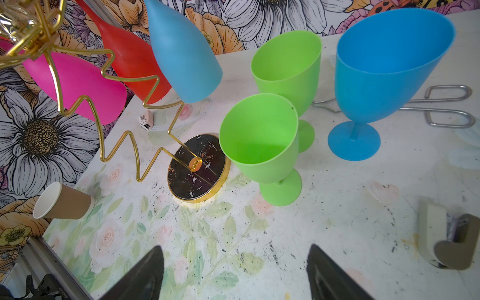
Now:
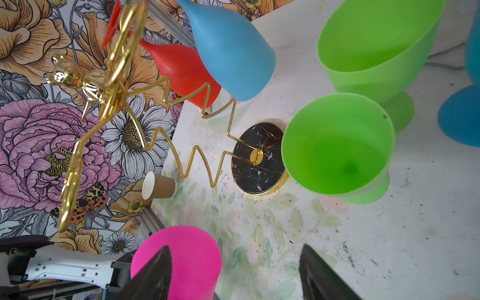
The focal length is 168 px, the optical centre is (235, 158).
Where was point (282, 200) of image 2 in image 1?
[218, 209]
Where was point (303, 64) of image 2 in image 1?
[243, 96]
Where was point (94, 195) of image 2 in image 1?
out of view
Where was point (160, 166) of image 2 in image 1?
[73, 182]
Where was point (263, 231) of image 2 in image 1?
[196, 244]
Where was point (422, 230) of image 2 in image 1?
[323, 222]
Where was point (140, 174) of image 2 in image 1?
[36, 190]
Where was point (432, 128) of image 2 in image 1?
[325, 148]
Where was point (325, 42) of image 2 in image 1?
[258, 64]
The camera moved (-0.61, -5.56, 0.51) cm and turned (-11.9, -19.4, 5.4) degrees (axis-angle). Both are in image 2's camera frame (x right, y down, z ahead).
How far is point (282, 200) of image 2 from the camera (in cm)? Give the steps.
In image 1: (218, 209)
Lens distortion: small
With the camera's turn undone = (218, 209) rotated by (11.9, 19.4, -5.4) degrees = (279, 172)
Disparity in y = 172 − 200 = -28 px
Pixels from centre = 172 − 158 = 14 px
Depth = (focal length × move down − pixels from centre × move ahead) ÷ disparity = (168 × (-5.56) − 14 × 0.51) ÷ (-28) = (-934.08 − 7.14) ÷ (-28) = -941.22 ÷ (-28) = 33.6 cm
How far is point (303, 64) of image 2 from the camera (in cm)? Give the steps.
In image 1: (243, 96)
Lens distortion: small, but non-square pixels can throw off triangulation
Depth by eye ≈ 37.0 cm
